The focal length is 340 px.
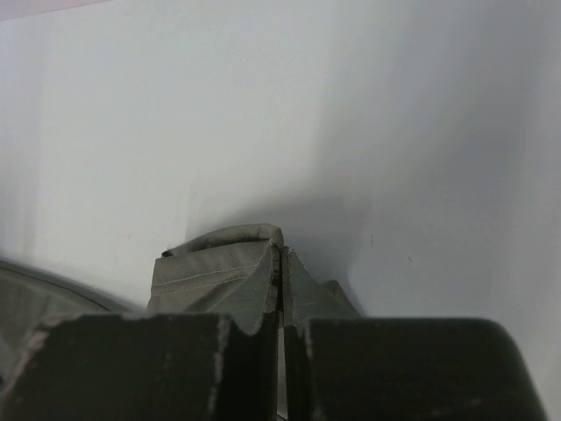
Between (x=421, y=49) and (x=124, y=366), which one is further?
(x=421, y=49)

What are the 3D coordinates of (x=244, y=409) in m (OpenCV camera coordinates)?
(-0.006, 0.030, 0.051)

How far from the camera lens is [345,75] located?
0.583 ft

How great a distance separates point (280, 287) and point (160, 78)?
0.698 ft

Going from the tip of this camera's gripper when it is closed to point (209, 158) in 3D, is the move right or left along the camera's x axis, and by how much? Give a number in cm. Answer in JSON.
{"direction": "left", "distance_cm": 4.8}

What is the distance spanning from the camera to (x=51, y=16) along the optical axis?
32.6cm

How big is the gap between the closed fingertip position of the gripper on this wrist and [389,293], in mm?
60

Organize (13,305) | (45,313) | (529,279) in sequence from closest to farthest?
1. (529,279)
2. (45,313)
3. (13,305)

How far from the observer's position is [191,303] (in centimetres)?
22.2

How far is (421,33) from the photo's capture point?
158 millimetres

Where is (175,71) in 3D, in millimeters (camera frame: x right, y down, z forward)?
(-77, -101, 242)

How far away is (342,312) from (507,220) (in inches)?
4.02

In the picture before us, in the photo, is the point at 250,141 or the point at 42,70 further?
the point at 42,70

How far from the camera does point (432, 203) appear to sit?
156mm

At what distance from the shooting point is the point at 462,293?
15.0cm

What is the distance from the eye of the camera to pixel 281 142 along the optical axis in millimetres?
198

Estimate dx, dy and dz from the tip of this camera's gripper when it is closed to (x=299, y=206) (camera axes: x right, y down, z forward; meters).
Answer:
(0.009, -0.021, 0.042)

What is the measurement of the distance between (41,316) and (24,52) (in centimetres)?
27.3

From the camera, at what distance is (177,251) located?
0.24 meters

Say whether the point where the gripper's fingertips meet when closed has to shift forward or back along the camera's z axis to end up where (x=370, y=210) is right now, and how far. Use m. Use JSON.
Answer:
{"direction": "forward", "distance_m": 0.022}

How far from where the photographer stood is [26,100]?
354mm

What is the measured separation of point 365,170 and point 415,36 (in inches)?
2.61

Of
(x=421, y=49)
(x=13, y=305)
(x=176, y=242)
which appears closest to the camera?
(x=421, y=49)

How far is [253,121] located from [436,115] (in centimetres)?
10.3

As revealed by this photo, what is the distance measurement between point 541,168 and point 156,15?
0.26m

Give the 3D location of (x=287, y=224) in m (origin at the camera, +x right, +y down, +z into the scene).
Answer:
(0.002, 0.007, 0.196)
